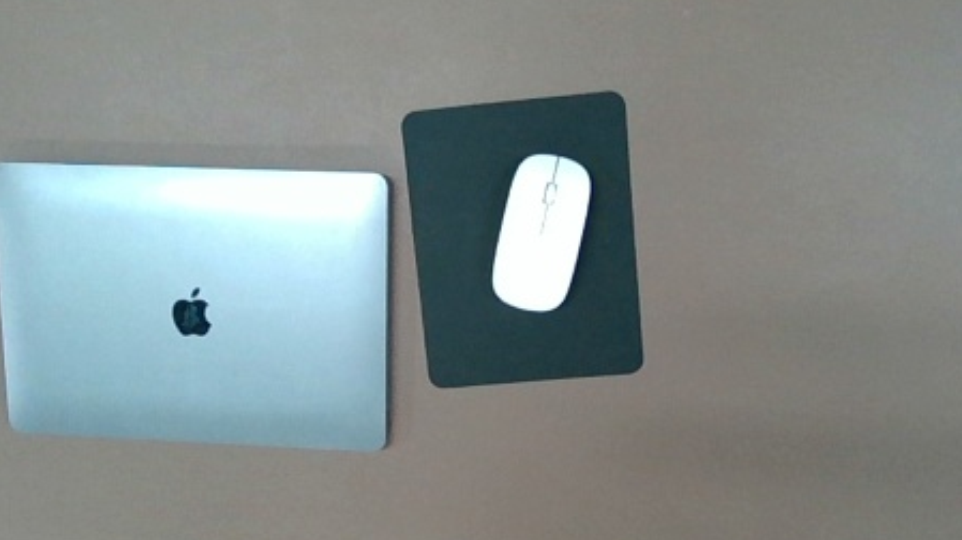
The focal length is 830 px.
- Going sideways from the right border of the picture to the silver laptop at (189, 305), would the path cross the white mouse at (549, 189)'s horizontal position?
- Yes.
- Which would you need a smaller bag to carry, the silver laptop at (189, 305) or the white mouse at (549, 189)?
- The white mouse.
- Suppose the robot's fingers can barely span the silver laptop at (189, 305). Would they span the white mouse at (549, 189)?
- Yes.
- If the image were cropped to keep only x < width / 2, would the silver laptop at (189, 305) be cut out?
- No.
